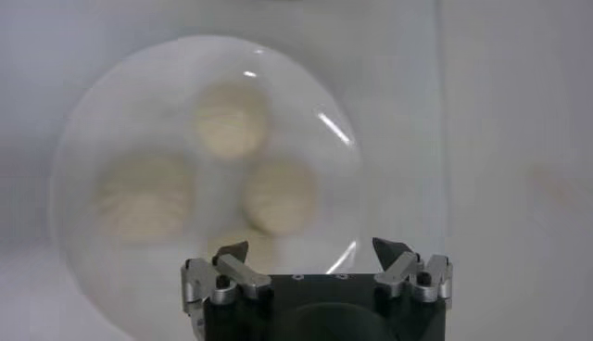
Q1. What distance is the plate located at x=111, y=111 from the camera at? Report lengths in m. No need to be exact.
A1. 0.26 m

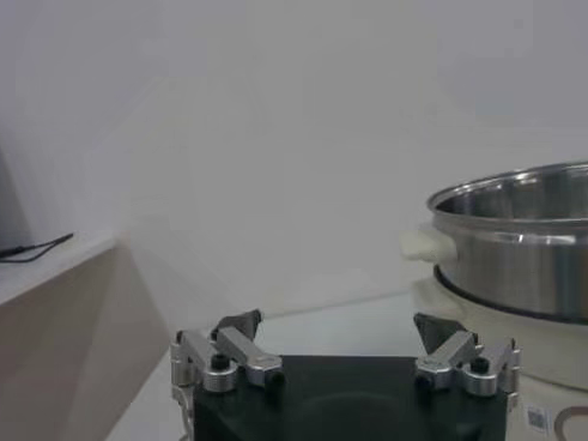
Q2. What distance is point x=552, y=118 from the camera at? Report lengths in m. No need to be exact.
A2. 0.65 m

